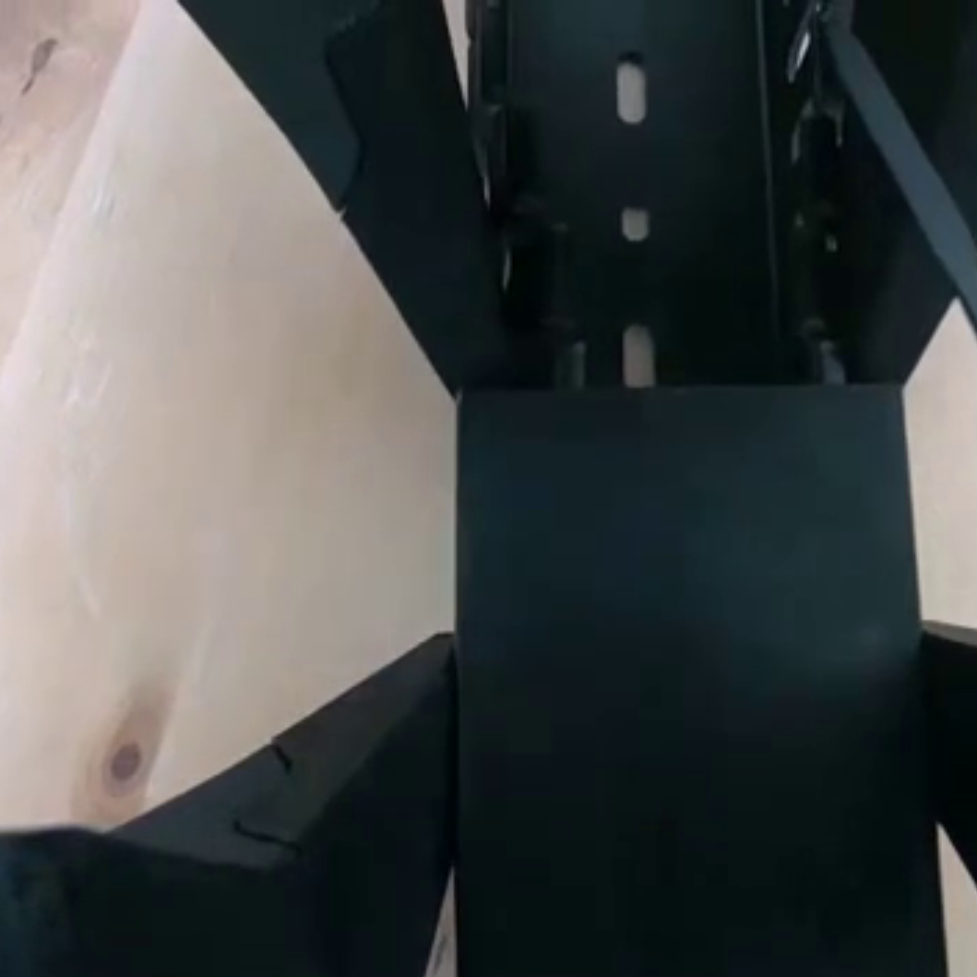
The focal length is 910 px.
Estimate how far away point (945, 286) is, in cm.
9.0
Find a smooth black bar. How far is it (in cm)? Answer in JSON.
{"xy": [696, 820], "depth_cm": 8.9}
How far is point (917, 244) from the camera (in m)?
0.09
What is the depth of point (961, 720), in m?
0.09
